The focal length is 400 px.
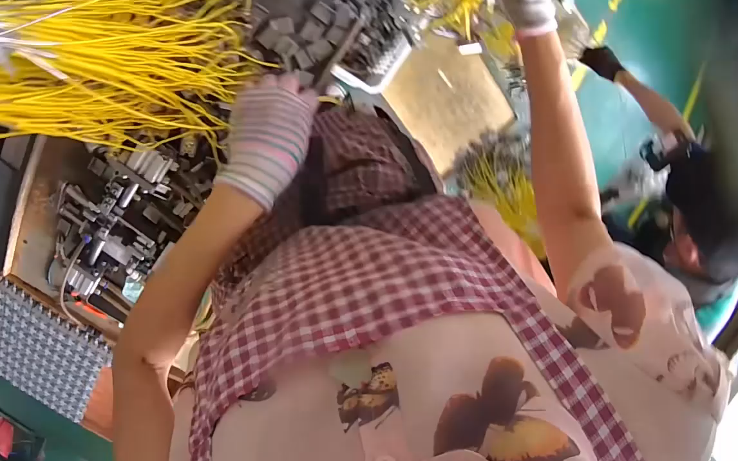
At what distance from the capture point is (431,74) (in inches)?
53.42

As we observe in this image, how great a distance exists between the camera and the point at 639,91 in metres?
0.840

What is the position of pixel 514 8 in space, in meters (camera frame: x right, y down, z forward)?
(0.144, -0.198, 0.309)

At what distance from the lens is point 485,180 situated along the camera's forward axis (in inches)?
47.20

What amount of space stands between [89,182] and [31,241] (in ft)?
0.748

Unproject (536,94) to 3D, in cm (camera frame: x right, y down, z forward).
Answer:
(16.5, -12.2, 33.8)

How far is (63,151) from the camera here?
0.570 meters

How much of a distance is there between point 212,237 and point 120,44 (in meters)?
0.224

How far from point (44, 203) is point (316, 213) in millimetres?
582

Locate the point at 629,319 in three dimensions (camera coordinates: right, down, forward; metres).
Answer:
(0.164, 0.059, 0.204)

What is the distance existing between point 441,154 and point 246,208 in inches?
50.95

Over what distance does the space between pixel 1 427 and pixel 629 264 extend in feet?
11.487

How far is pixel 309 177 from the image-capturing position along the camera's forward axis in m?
0.429

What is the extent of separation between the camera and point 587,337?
216 mm

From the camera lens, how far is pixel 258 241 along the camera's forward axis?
0.430m

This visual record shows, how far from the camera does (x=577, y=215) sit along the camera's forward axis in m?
0.343

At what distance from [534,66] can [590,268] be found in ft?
0.639

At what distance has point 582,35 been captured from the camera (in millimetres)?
1447
